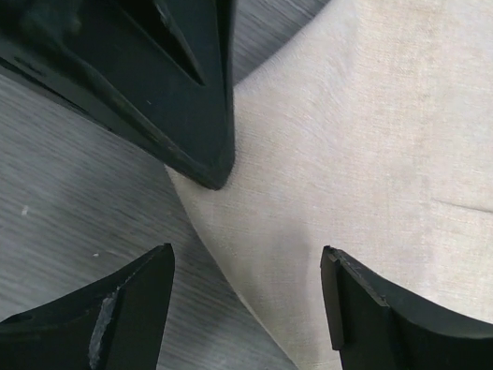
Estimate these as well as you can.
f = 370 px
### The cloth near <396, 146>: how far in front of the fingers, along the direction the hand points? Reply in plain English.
It's 81 millimeters.

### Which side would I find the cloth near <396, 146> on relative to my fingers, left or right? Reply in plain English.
For the cloth near <396, 146>, it's right.

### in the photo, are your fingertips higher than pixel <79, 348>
Yes.

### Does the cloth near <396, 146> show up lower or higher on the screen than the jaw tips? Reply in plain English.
The cloth near <396, 146> is higher in the 2D image.

